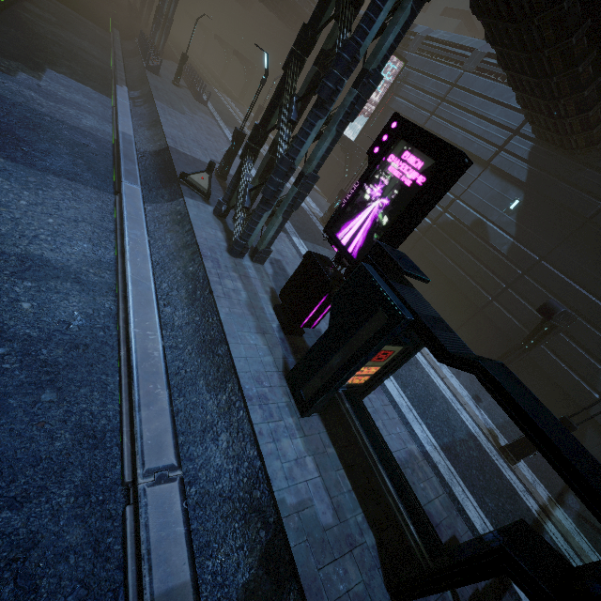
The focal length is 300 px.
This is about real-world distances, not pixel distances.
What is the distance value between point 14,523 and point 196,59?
67.0m

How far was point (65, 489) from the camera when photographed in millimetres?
4656

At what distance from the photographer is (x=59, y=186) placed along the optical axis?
971 centimetres

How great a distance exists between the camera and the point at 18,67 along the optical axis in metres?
14.2

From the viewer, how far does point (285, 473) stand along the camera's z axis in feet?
18.6

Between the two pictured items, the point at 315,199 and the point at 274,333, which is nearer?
the point at 274,333

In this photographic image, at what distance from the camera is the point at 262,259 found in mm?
10938

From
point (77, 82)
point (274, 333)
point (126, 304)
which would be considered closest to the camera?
point (126, 304)

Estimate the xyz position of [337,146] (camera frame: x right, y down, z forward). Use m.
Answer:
(3.36, -13.92, 27.25)

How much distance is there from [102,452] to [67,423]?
0.81 metres

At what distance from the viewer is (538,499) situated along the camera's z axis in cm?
1006

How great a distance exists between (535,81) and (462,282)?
377 inches

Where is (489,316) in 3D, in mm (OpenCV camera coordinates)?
(10144, 881, 16109)

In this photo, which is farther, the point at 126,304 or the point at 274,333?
the point at 274,333

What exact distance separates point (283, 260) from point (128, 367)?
7418 millimetres

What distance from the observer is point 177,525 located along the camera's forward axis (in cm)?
451

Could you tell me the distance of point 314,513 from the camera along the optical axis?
543 centimetres

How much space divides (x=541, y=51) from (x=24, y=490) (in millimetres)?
16570

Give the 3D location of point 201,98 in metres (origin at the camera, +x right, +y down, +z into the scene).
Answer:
(-8.63, -17.63, 26.17)

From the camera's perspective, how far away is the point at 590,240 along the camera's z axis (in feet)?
44.9

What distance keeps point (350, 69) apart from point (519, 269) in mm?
13552

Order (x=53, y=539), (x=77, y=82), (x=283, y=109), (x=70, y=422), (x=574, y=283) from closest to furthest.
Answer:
(x=53, y=539) → (x=70, y=422) → (x=283, y=109) → (x=574, y=283) → (x=77, y=82)

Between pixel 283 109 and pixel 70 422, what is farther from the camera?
pixel 283 109
